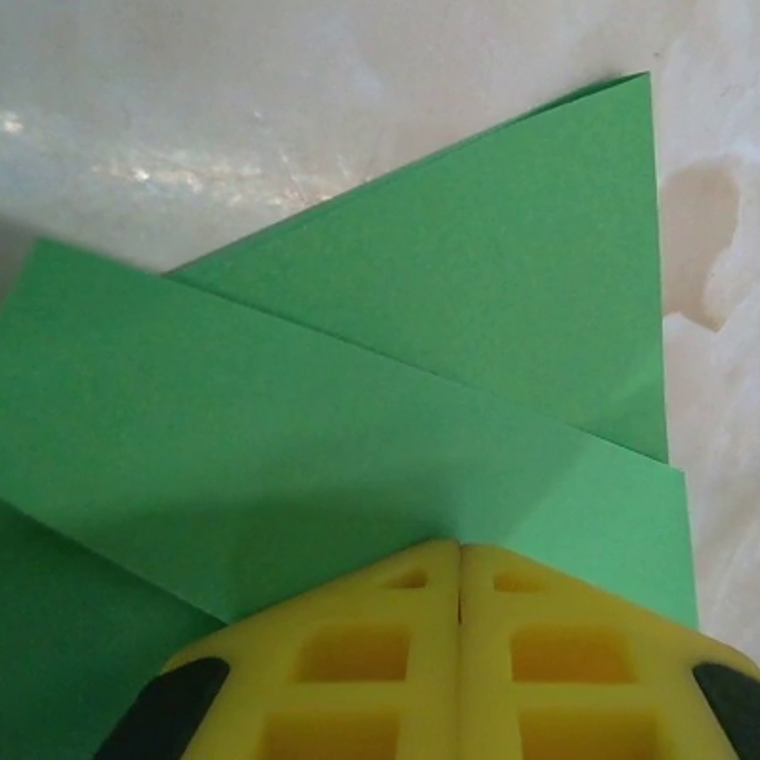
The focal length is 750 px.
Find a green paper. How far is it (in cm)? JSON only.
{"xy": [226, 449], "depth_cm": 6.6}
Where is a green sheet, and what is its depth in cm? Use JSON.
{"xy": [497, 264], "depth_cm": 8.4}
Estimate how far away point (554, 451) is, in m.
0.099
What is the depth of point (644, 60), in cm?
9.6
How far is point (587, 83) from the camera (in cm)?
9.0
